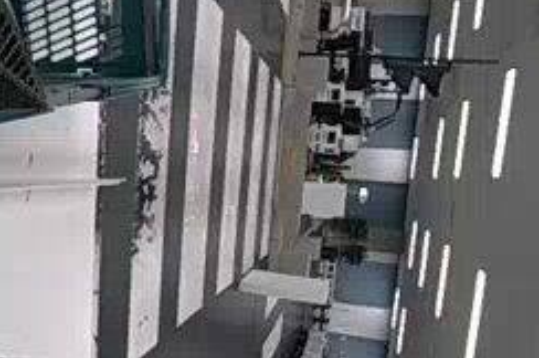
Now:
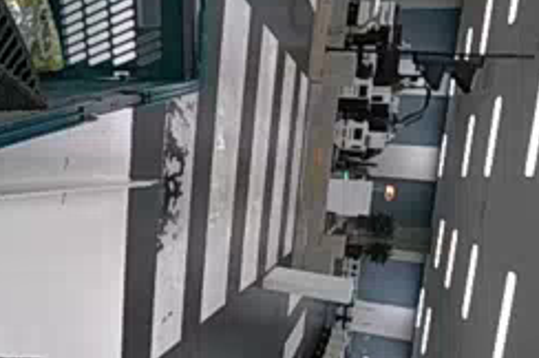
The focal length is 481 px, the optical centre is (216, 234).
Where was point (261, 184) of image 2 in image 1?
[236, 187]
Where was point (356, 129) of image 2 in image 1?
[330, 132]
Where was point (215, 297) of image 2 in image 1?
[191, 300]
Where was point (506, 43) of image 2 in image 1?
[472, 48]
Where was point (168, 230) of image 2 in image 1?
[143, 234]
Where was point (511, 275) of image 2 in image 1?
[481, 273]
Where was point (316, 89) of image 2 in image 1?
[290, 93]
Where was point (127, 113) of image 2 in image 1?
[92, 110]
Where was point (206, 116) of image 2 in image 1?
[179, 119]
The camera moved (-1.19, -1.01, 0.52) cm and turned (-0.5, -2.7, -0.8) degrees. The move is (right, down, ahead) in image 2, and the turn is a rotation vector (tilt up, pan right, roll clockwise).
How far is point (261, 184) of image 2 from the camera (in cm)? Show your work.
Match in image 1: (236, 187)
Lens distortion: small
Corrected for the turn = (236, 187) rotated by (0.5, 2.7, 0.8) degrees = (259, 183)
Shift in x = 259 - 261 = -2 px, too small to triangulate
Depth ~ 443.3 cm
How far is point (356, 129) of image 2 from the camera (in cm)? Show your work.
Match in image 1: (330, 132)
Lens distortion: small
Corrected for the turn = (330, 132) rotated by (0.5, 2.7, 0.8) degrees = (356, 128)
Shift in y = 128 - 129 = -1 px, too small to triangulate
Depth ~ 868.7 cm
